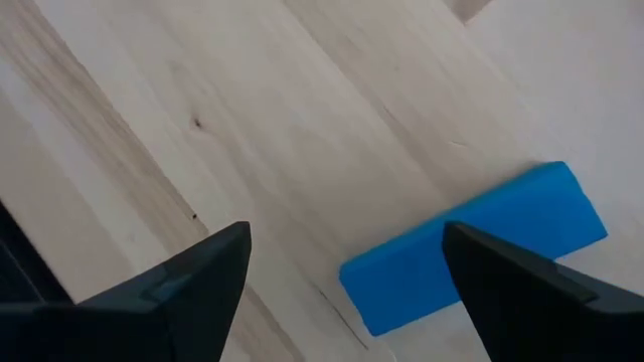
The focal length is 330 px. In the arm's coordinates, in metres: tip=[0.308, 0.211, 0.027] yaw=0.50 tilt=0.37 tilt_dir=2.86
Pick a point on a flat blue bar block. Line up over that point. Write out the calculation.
Flat blue bar block: at (424, 266)
Where the gripper would land: (365, 217)
Error right in the picture ~ 0.024 m
Error up in the picture ~ -0.016 m
Picture right, in the arm's axes = (cos(yaw), sin(yaw)) = (cos(0.50), sin(0.50)) = (0.878, 0.479)
Picture up, in the arm's axes = (-sin(yaw), cos(yaw)) = (-0.479, 0.878)
Move = error right * picture right + error up * picture up = 0.024 * (0.878, 0.479) + (-0.016) * (-0.479, 0.878) = (0.029, -0.003) m
New position = tip + move = (0.308, 0.211) + (0.029, -0.003) = (0.337, 0.208) m
Distance to move = sqrt(0.029**2 + (-0.003)**2) = 0.029 m
Lined up already (within 0.02 m)? 0.029 >= 0.02, so no
